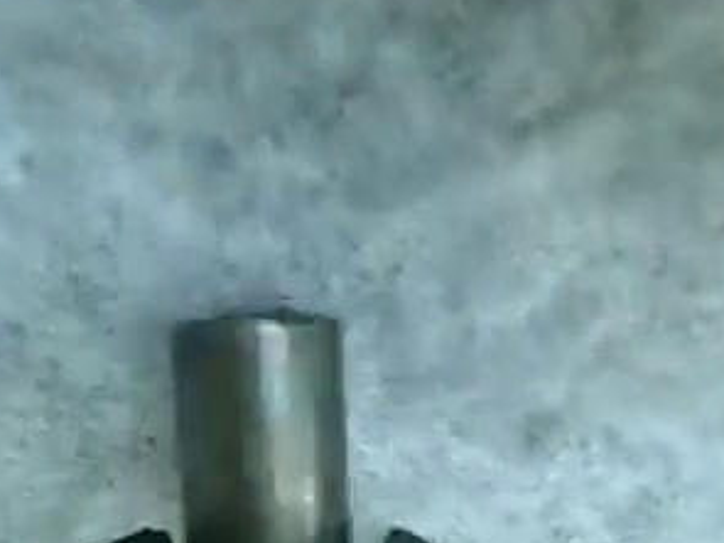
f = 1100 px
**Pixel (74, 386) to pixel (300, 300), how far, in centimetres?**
Around 3 cm, point to point.

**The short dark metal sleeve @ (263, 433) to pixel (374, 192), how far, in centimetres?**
Around 3 cm, point to point.

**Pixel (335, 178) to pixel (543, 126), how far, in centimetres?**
Around 2 cm, point to point.

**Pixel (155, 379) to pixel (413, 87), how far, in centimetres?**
Around 5 cm, point to point.

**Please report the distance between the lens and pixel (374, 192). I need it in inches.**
That's 5 in.

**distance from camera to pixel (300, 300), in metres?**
About 0.12 m.

